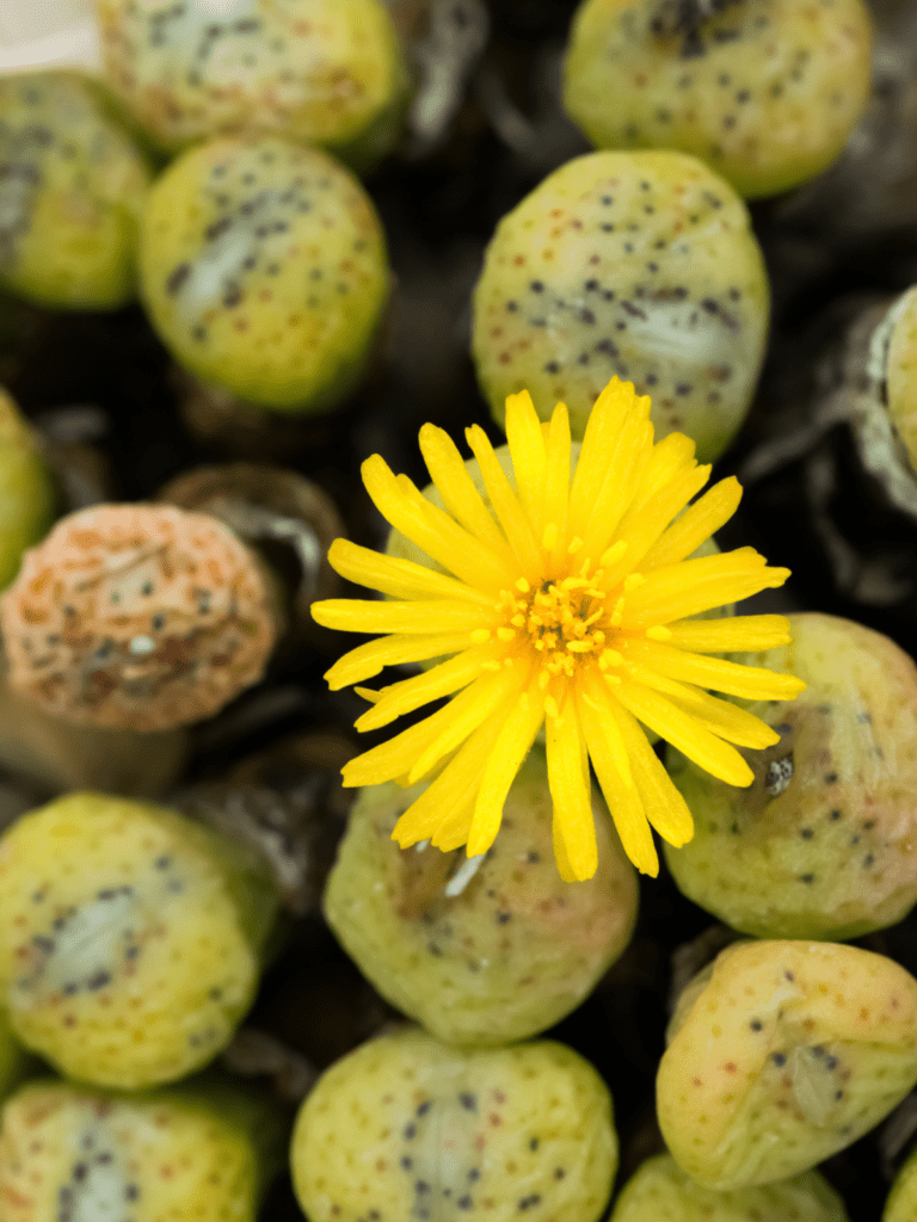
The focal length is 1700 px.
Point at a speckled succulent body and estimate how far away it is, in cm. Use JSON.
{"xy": [482, 924], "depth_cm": 10.1}
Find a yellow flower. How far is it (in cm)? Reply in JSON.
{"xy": [559, 630], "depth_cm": 9.8}
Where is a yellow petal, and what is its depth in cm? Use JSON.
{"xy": [571, 790], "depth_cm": 9.3}
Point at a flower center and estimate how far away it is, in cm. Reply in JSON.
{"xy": [565, 621], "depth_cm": 9.6}
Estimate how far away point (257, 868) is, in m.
0.116
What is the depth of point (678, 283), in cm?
10.3
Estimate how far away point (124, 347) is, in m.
0.134
